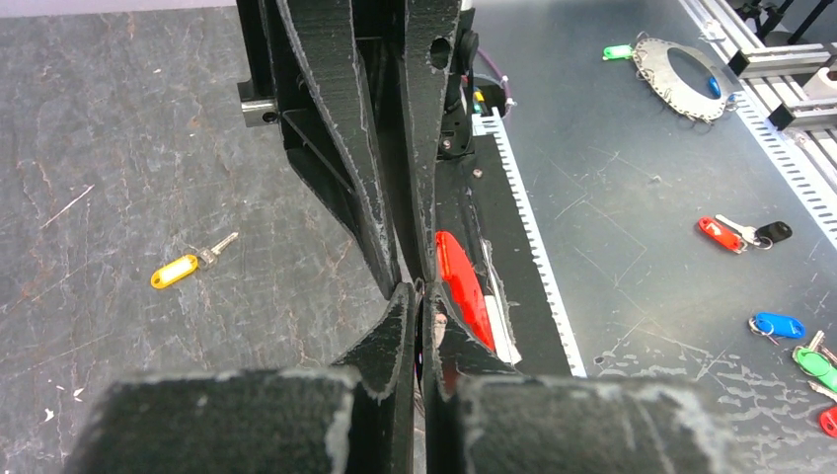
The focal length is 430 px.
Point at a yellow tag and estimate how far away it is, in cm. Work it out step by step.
Location: (182, 267)
Endpoints: (151, 284), (198, 258)
Size in the image = sqrt((198 - 151)^2 + (284 - 258)^2) = 54 px
Real size ≈ 5.2 cm
Distance from the camera = focal length * real size / size in the image = 430 * 5.2 / 54 = 41.4 cm
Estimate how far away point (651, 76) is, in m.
0.607
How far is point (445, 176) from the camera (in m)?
0.515
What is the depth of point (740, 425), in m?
0.383
